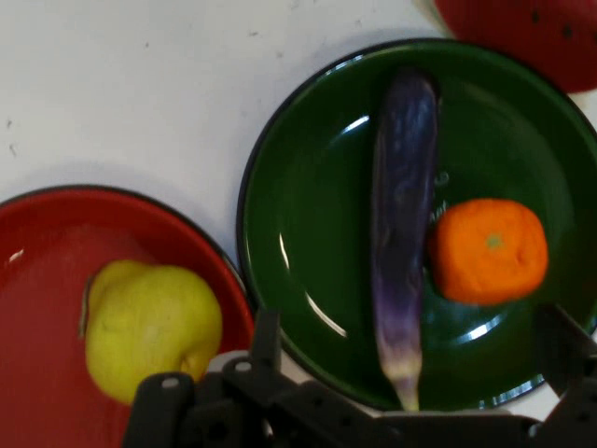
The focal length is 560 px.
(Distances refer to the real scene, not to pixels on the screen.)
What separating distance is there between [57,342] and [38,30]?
225 millimetres

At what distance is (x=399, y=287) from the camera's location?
1.048ft

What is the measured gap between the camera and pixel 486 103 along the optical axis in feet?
1.20

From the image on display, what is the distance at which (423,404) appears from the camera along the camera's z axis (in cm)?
32.0

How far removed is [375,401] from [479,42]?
23.1 centimetres

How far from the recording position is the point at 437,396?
0.32 meters

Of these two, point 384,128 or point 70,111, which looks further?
point 70,111

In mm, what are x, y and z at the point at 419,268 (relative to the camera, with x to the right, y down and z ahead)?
(69, 26, 324)

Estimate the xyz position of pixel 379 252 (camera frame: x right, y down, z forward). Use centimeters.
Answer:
(4.7, 1.7, 32.8)

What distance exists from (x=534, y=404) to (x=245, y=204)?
8.33 inches

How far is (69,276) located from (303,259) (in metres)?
0.15

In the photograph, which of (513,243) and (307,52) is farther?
(307,52)

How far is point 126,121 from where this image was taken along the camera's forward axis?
0.40 meters

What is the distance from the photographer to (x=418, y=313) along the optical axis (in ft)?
1.05

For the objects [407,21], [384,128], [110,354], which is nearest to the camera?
[110,354]

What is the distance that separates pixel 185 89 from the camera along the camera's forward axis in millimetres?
396

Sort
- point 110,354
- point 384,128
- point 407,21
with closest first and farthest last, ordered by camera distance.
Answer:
1. point 110,354
2. point 384,128
3. point 407,21

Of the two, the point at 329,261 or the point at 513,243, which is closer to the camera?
the point at 513,243

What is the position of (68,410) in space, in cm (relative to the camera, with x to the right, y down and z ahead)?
(-14.6, 11.9, 36.2)

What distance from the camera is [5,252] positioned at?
1.216 feet

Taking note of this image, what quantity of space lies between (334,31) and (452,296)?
0.20m

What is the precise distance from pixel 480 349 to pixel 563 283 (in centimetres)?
6.4

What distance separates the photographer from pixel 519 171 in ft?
1.19
